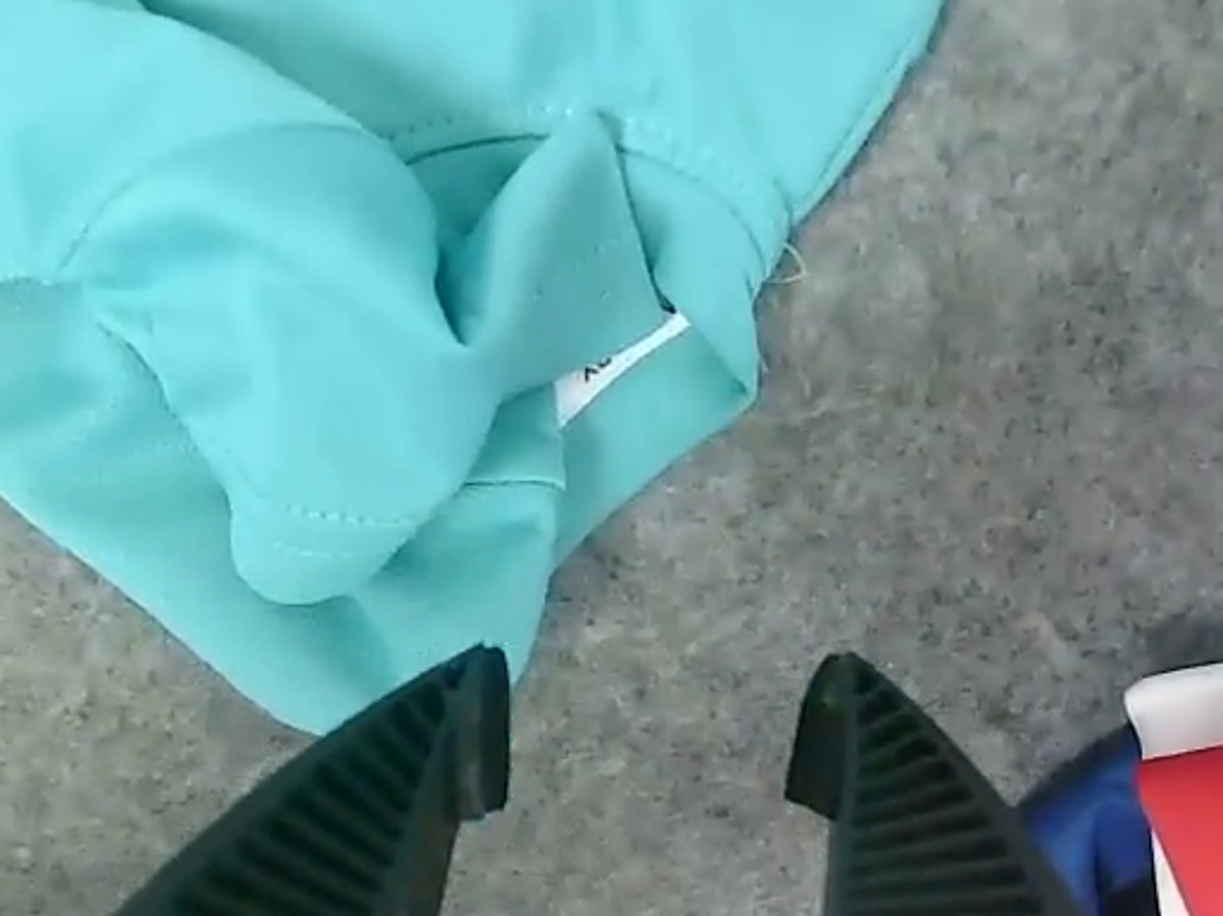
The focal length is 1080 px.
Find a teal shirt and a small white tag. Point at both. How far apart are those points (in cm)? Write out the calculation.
Teal shirt: pixel (267, 248), depth ~ 15.5 cm
Small white tag: pixel (584, 384), depth ~ 19.1 cm
Offset in the image plane ~ 4.9 cm
Depth offset = 19.1 - 15.5 = 3.6 cm
Distance = sqrt(offset in the image plane**2 + depth offset**2) = sqrt(4.9**2 + 3.6**2) = 6.1 cm
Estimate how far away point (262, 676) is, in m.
0.20
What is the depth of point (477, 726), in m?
0.12
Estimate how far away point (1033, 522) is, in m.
0.21
